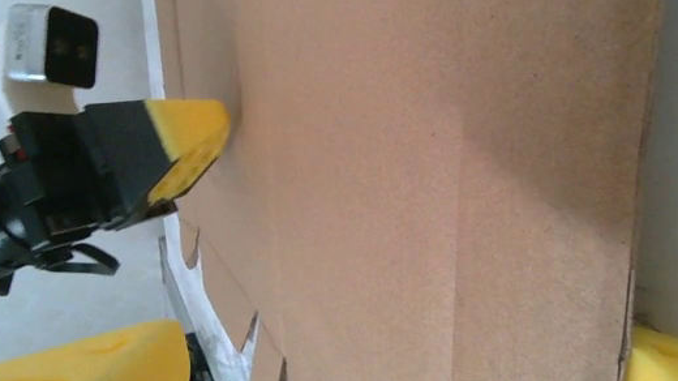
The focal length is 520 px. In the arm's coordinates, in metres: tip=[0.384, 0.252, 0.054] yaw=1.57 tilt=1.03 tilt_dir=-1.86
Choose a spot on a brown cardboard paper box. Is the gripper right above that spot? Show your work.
Brown cardboard paper box: at (417, 15)
Where the gripper would land: (502, 308)
Offset right in the image ≈ -0.040 m
Offset up in the image ≈ 0.062 m
Image right, in the arm's axes = (cos(yaw), sin(yaw)) = (cos(1.57), sin(1.57)) = (0.001, 1.000)
Image up, in the arm's axes = (-sin(yaw), cos(yaw)) = (-1.000, 0.001)
Move = offset right * image right + offset up * image up = -0.040 * (0.001, 1.000) + 0.062 * (-1.000, 0.001) = (-0.062, -0.040) m
Goal = tip + move = (0.384, 0.252) + (-0.062, -0.040) = (0.322, 0.212) m
Length of the move = sqrt((-0.062)^2 + (-0.040)^2) = 0.074 m
Lined up (within 0.02 m)? 0.074 >= 0.02, so no
